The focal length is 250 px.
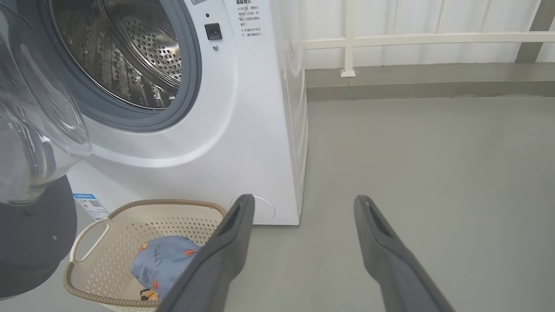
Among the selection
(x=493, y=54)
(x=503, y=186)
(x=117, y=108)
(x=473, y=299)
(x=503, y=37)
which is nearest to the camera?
(x=473, y=299)

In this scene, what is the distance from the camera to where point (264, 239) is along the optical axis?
640mm

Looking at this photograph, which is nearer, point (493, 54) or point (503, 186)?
point (503, 186)

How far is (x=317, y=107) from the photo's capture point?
1.22 m

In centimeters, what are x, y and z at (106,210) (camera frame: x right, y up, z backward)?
(-46.0, -14.8, -69.8)

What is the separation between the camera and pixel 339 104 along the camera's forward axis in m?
1.22

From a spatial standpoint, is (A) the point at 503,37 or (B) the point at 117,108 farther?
(A) the point at 503,37

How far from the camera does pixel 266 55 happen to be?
40.1 cm

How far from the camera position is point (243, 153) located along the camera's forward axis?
1.690ft

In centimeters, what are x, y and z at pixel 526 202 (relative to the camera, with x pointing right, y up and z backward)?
(66.3, -12.0, -60.2)

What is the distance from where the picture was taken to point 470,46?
124.5 centimetres

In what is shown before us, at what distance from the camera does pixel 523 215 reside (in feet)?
1.88

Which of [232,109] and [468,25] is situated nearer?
[232,109]

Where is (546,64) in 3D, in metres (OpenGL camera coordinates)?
(1.321, 0.460, -1.146)

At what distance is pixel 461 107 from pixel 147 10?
3.915 ft

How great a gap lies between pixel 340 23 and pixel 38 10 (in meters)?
1.11

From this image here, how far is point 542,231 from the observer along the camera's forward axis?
52.7 centimetres

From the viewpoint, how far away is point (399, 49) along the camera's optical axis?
1.33 meters

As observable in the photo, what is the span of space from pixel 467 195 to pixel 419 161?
182mm

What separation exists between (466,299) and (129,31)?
1.05m

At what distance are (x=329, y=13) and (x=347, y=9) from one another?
102mm

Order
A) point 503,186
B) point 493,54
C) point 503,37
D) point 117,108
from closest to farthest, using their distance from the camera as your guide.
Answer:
1. point 117,108
2. point 503,186
3. point 503,37
4. point 493,54

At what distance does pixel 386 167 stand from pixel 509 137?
484 millimetres
